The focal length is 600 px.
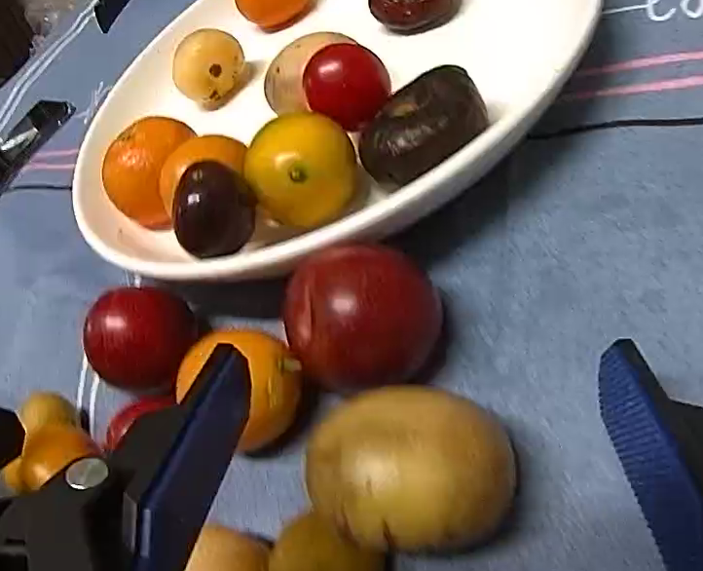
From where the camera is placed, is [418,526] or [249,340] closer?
[418,526]

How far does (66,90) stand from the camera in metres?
0.444

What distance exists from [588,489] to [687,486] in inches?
2.18

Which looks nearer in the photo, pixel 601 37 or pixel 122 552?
pixel 122 552

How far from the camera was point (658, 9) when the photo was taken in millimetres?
196

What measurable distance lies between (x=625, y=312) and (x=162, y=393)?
0.474ft

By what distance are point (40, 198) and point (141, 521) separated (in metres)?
0.328

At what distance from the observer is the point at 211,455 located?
101mm

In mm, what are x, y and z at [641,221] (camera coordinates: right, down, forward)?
(81, -16, 154)

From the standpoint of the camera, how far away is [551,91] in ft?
0.520

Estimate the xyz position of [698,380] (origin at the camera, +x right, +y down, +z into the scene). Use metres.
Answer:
(0.081, 0.025, 0.124)

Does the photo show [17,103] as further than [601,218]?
Yes

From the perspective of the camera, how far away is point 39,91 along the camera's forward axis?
470 millimetres

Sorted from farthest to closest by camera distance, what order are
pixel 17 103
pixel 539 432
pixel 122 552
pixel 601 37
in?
pixel 17 103 > pixel 601 37 > pixel 539 432 > pixel 122 552

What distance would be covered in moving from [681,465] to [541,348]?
0.075m

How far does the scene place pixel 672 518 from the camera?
76 mm

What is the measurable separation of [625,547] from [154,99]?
303 mm

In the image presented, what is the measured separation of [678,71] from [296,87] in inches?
5.62

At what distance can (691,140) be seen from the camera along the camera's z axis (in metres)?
0.159

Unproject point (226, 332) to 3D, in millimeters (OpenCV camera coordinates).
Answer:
(-35, 14, 166)

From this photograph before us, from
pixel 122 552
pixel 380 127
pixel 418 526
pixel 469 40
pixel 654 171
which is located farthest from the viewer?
pixel 469 40

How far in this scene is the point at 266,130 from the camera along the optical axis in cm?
18.7

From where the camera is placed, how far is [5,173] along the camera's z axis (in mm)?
387
